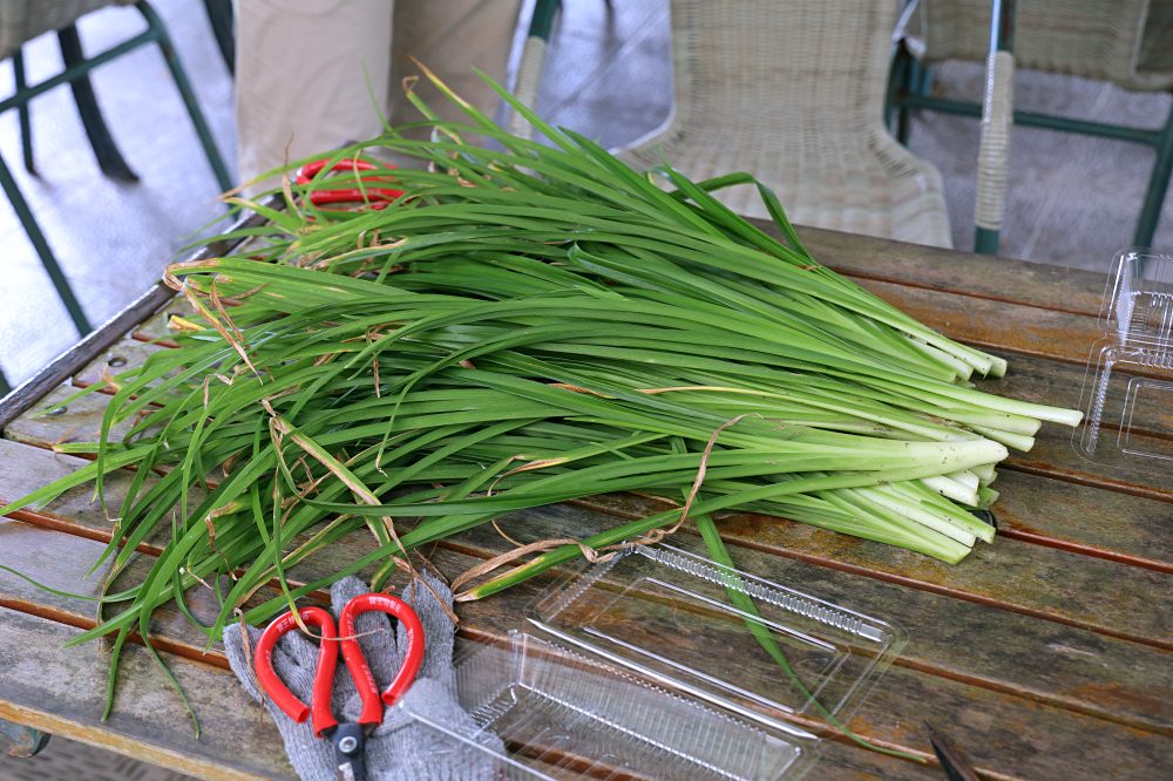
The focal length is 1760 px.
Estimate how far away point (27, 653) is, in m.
0.907
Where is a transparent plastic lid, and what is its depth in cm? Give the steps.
Pixel: (720, 635)
Endpoints: (541, 599), (882, 670)
Apparent size = √((882 − 541)² + (670 − 599)²) = 348 px
True size ≈ 17.7 cm
Depth = focal length × true size / apparent size = 1760 × 17.7 / 348 = 89.5 cm
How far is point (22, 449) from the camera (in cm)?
106.0
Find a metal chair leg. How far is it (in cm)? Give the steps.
Pixel: (92, 109)
Endpoints: (62, 28), (117, 178)
Apparent size = √((117 − 62)² + (178 − 28)²) = 160 px
True size ≈ 19.9 cm
Depth = focal length × true size / apparent size = 1760 × 19.9 / 160 = 218.9 cm
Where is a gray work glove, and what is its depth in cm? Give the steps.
Pixel: (398, 721)
Endpoints: (224, 639), (503, 747)
Apparent size = √((503 − 224)² + (747 − 639)²) = 299 px
True size ≈ 14.4 cm
Depth = focal length × true size / apparent size = 1760 × 14.4 / 299 = 84.8 cm
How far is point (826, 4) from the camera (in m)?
1.699
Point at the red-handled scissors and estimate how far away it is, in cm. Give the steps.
Pixel: (357, 669)
Endpoints: (319, 737), (373, 593)
Apparent size = √((373 − 319)² + (737 − 593)²) = 154 px
True size ≈ 7.5 cm
Depth = focal length × true size / apparent size = 1760 × 7.5 / 154 = 85.7 cm
